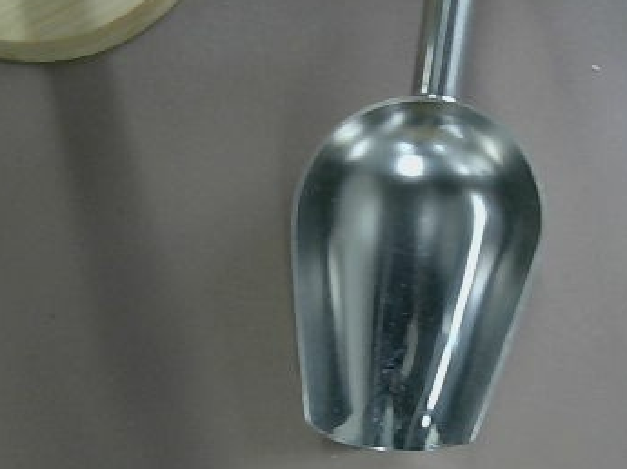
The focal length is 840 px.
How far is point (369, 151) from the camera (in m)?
0.317
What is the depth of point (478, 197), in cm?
32.5
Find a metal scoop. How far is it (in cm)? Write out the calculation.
Position in the image: (415, 224)
Endpoints: (317, 156), (524, 156)
Span in pixels = 524 - 317 = 207 px
True span ≈ 7.9 cm
Distance from the camera = focal length * true span / span in pixels = 840 * 7.9 / 207 = 32.1 cm
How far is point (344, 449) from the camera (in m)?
0.362
